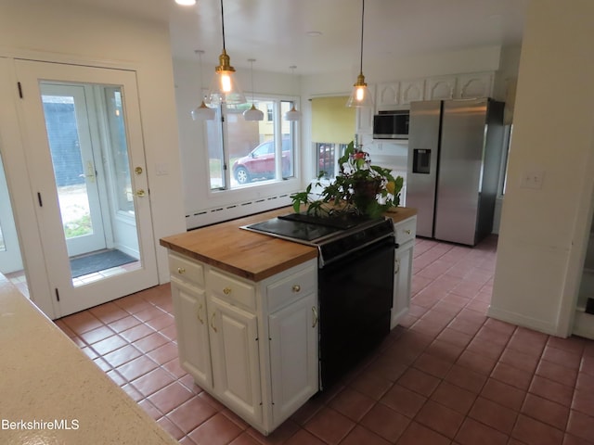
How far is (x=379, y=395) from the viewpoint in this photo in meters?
2.13

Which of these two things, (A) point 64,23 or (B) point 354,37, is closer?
(A) point 64,23

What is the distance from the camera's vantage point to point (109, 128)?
3.39 meters

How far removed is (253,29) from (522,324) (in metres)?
3.48

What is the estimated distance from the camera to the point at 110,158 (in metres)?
3.52

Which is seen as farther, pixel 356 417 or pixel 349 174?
pixel 349 174

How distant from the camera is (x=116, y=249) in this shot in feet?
11.9

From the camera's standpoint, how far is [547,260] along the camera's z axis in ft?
8.77

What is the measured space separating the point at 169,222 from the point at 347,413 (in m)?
2.48

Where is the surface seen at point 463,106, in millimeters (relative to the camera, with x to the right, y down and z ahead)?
(1964, -1373, 4352)

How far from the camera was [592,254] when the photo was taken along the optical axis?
2.84 meters

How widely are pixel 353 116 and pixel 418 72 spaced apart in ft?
4.21

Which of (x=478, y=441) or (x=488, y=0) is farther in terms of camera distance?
(x=488, y=0)

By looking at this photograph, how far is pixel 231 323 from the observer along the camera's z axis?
1.75 metres

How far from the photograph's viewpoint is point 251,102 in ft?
19.7

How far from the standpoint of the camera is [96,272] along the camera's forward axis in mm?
3340

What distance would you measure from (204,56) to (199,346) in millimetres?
4101

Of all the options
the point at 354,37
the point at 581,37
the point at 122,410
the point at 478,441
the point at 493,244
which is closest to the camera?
the point at 122,410

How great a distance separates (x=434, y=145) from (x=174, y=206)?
10.6 ft

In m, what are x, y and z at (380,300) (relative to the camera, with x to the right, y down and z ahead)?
(0.53, 0.50, 2.37)

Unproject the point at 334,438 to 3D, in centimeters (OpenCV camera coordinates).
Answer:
(19, 107, 183)

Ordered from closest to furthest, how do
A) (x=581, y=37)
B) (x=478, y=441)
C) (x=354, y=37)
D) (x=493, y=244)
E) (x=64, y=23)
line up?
(x=478, y=441), (x=581, y=37), (x=64, y=23), (x=354, y=37), (x=493, y=244)

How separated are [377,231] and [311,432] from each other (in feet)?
3.75
